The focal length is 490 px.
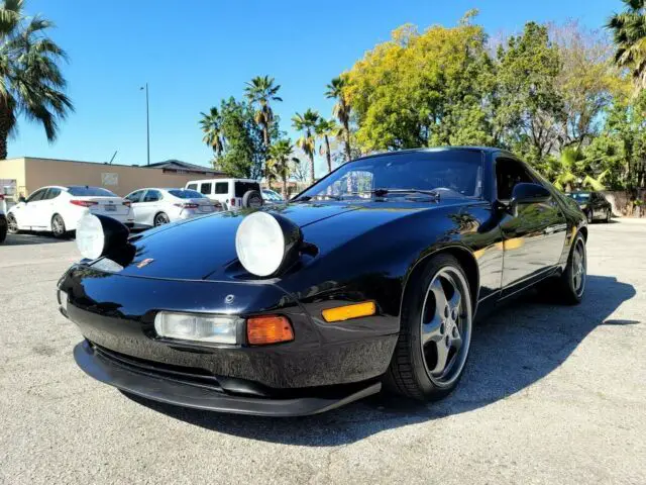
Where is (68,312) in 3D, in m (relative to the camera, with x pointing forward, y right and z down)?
(2.23, -1.17, 0.32)

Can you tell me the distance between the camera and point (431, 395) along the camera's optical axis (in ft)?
7.05

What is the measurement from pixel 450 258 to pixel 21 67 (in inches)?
740

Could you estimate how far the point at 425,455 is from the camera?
1796 millimetres

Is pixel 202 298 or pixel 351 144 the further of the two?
pixel 351 144

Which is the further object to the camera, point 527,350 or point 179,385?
point 527,350

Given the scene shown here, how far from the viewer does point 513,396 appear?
231 centimetres

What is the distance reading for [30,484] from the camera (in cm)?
162

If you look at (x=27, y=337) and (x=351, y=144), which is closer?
(x=27, y=337)

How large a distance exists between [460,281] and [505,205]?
77cm

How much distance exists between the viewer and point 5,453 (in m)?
1.82

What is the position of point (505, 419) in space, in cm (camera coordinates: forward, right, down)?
(207, 77, 75)

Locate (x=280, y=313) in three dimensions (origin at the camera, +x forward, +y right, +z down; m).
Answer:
(1.68, -0.15, 0.25)

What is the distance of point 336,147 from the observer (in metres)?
38.9

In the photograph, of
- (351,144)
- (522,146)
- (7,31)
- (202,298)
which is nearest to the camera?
(202,298)

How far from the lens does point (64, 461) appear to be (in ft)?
5.80

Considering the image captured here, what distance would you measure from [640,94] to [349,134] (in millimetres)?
19266

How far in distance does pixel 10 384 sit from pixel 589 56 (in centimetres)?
3080

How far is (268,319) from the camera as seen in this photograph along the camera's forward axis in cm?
168

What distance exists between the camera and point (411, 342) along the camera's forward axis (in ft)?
6.55

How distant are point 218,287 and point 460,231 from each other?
1.29 m

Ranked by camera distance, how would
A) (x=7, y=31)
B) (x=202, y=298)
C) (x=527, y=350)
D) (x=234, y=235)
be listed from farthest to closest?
(x=7, y=31)
(x=527, y=350)
(x=234, y=235)
(x=202, y=298)

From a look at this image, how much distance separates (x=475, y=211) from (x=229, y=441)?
173cm
